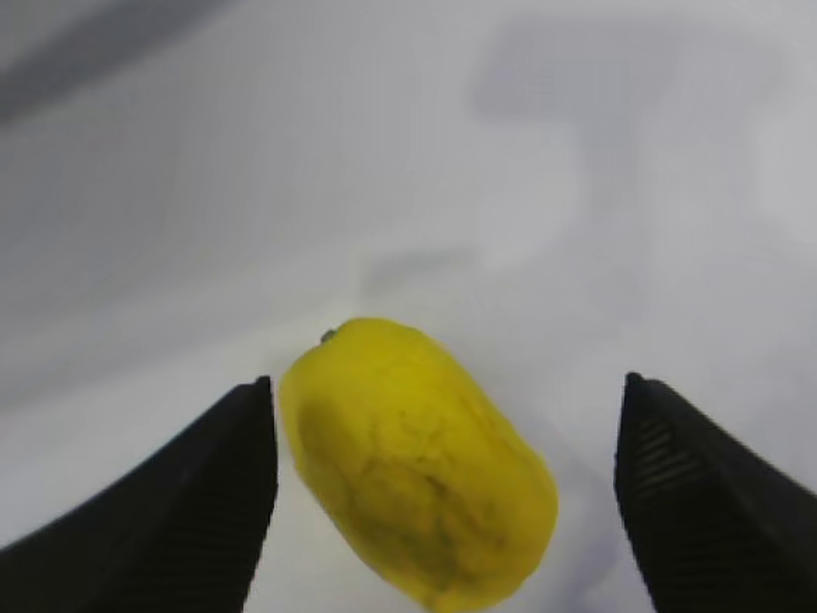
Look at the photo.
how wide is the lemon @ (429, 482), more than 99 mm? no
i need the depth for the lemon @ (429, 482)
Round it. 14 cm
